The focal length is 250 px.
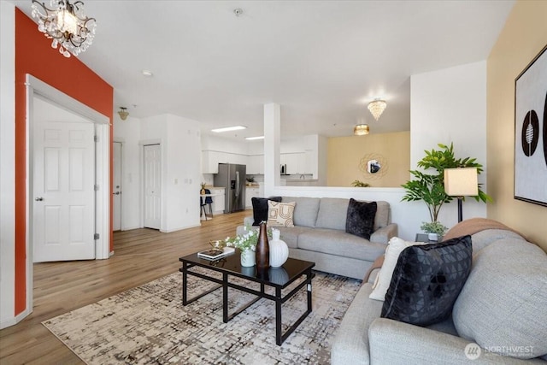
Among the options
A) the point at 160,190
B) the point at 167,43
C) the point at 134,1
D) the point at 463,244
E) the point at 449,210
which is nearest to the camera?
the point at 463,244

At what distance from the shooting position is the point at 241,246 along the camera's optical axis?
211 centimetres

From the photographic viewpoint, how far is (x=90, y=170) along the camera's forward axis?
11.9 feet

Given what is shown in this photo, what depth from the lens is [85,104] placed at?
3.25 metres

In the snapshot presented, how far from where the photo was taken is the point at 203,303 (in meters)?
2.41

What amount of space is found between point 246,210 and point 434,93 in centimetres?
698

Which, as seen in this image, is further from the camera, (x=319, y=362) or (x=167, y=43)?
(x=167, y=43)

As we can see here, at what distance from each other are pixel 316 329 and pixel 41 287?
298 cm

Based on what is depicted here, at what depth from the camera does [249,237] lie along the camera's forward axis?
84.2 inches

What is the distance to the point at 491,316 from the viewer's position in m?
0.96

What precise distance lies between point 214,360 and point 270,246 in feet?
2.86

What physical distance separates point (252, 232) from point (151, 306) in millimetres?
1212

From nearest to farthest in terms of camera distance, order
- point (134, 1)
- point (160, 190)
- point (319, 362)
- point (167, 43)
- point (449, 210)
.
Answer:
point (319, 362)
point (134, 1)
point (167, 43)
point (449, 210)
point (160, 190)

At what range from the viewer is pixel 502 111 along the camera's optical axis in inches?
94.3

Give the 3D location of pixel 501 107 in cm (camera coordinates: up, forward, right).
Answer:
(73, 245, 222)

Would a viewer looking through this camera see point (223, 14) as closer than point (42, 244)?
Yes

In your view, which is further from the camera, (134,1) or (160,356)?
(134,1)

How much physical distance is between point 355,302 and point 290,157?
737 centimetres

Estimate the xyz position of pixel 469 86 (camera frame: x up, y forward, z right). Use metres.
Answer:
(1.19, 3.12, 2.44)

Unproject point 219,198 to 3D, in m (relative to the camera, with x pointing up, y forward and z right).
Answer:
(-0.53, 8.26, -1.79)

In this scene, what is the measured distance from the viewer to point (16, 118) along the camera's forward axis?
2.11m

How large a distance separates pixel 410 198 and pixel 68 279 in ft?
13.9

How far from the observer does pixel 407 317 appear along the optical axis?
3.67 ft
